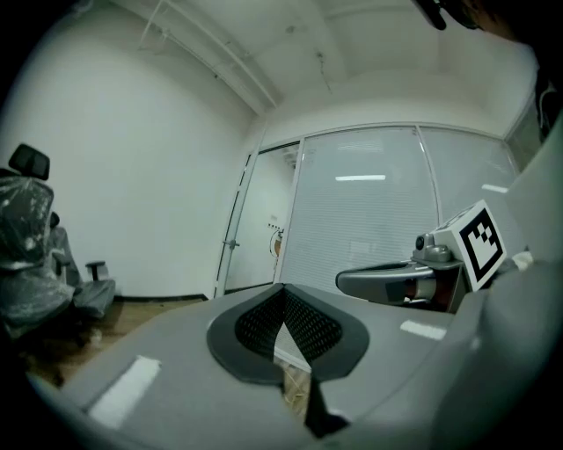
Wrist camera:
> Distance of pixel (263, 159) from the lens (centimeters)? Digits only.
171.7
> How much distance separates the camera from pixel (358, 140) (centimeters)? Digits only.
104.2
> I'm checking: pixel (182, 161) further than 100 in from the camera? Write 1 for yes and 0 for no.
0
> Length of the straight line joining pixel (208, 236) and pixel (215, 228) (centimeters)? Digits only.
13.6
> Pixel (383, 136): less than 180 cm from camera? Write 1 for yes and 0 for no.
1
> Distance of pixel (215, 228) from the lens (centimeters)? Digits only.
167.1
